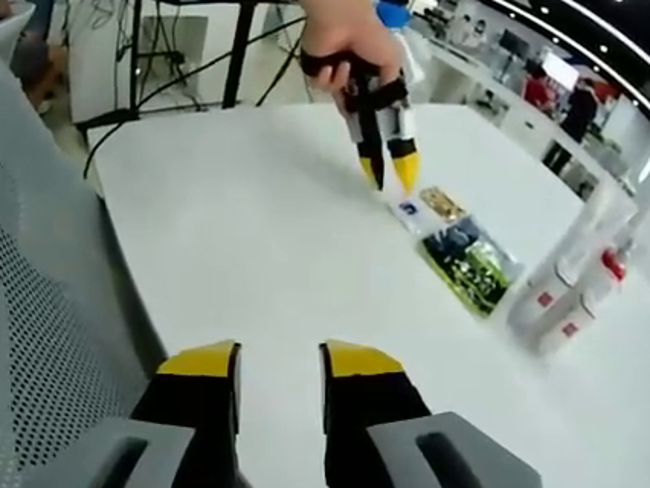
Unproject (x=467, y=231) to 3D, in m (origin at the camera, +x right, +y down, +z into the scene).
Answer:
(0.193, -0.013, 0.405)

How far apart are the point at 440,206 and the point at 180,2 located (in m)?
0.430

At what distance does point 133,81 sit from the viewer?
1164 mm

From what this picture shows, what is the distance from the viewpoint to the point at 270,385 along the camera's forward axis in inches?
7.87

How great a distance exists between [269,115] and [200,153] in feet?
0.511

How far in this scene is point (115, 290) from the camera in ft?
0.674

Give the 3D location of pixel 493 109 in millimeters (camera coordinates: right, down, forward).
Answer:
(2889, -2101, 4505)

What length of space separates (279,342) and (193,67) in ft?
6.396

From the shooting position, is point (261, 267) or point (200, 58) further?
point (200, 58)

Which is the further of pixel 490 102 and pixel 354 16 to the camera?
pixel 490 102

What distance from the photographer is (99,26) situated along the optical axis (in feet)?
3.267

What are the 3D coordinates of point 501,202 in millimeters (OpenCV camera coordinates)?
(325, -65, 524)

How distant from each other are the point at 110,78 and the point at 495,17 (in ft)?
19.394

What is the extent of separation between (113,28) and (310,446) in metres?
1.762

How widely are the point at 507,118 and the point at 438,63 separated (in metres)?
0.867

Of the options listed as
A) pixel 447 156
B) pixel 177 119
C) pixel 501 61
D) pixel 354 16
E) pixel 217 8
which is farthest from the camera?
pixel 501 61

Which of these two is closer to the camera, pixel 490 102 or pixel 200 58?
pixel 200 58

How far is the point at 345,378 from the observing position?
0.089m

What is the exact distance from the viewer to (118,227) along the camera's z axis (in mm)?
232

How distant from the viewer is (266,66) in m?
2.609

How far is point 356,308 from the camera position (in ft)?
0.879

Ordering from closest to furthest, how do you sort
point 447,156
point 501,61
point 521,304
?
point 521,304 → point 447,156 → point 501,61

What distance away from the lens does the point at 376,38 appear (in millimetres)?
266
